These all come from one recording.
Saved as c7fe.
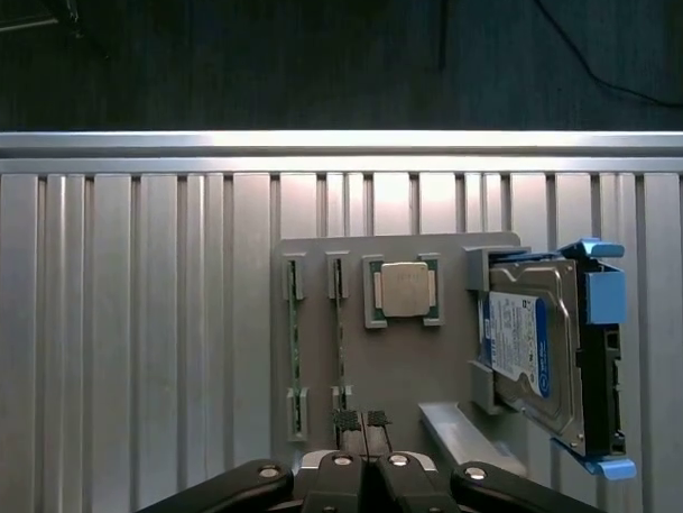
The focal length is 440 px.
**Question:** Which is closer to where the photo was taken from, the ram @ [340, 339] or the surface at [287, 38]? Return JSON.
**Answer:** {"estimate": "ram @ [340, 339]"}

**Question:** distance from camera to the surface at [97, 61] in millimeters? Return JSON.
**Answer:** {"estimate_mm": 1217}

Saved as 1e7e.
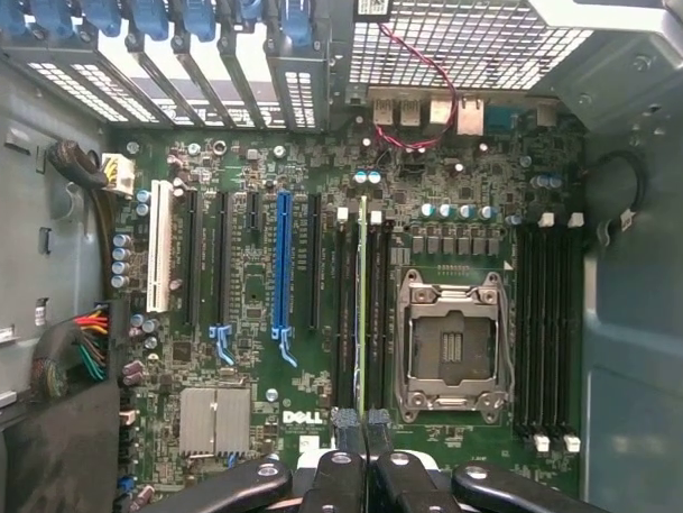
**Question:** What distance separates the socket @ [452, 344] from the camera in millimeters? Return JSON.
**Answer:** {"estimate_mm": 298}

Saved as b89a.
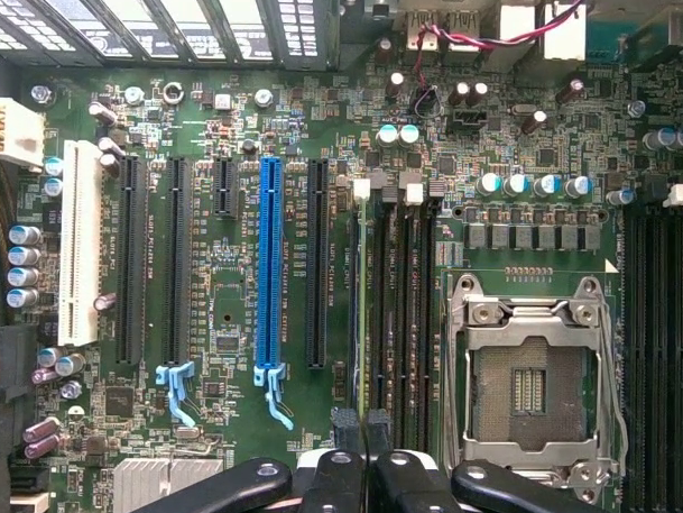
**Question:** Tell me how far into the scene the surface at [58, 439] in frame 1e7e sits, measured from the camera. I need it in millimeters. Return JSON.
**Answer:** {"estimate_mm": 210}

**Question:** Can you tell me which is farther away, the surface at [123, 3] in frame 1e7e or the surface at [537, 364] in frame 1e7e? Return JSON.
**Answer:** {"estimate": "surface at [537, 364] in frame 1e7e"}

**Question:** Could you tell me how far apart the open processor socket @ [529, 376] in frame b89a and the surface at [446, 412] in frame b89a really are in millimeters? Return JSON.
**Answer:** {"estimate_mm": 41}

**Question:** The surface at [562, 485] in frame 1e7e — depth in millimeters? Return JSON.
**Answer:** {"estimate_mm": 300}

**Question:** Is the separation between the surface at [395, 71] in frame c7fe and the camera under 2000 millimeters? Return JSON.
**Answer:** {"estimate": true}

